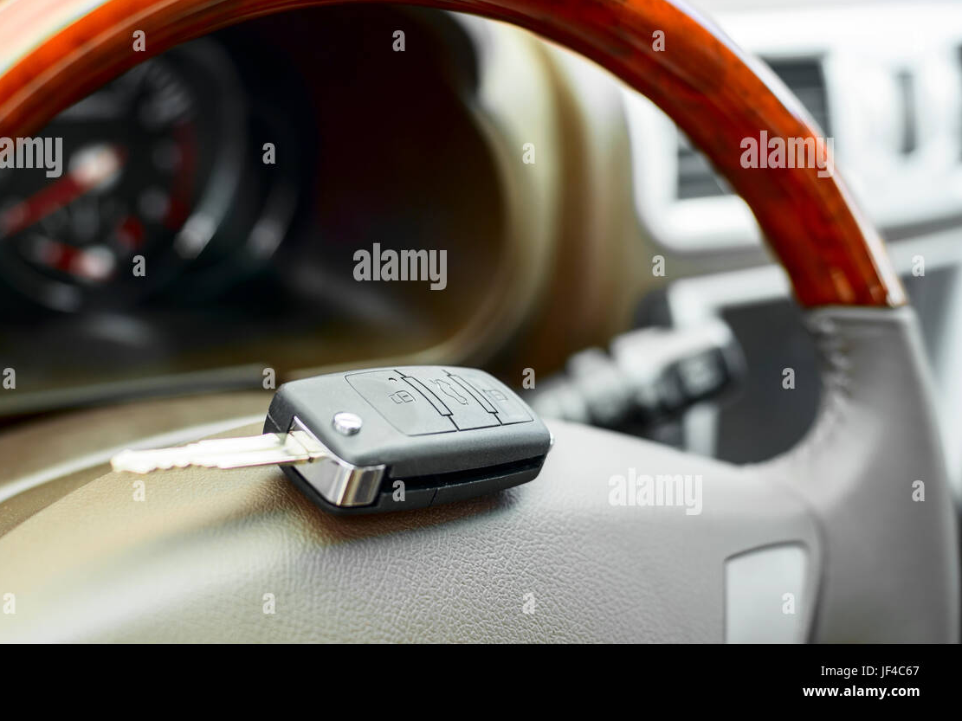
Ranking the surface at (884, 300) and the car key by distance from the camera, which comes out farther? The surface at (884, 300).
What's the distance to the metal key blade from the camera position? 17 inches.
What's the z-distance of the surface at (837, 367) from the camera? 21 inches.
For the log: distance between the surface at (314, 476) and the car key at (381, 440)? 1 inch.
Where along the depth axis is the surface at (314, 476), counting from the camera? 18 inches.
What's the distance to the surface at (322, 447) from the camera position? 18 inches.
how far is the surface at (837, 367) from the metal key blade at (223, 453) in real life 9 inches.
